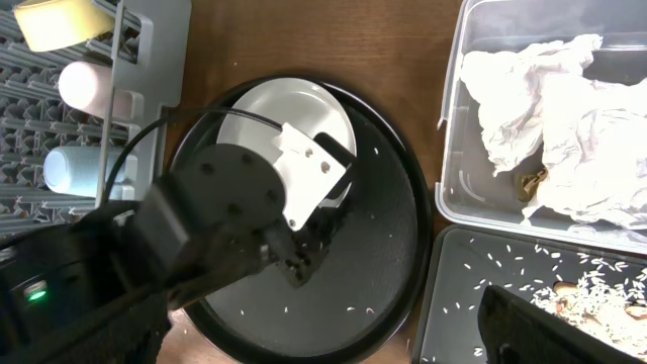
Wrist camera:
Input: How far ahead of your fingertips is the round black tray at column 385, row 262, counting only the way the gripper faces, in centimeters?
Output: Approx. 22.7 centimeters
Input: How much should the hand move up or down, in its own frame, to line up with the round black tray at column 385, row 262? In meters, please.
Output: Down by 0.166 meters
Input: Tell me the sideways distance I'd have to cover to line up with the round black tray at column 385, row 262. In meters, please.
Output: Right by 0.072 meters
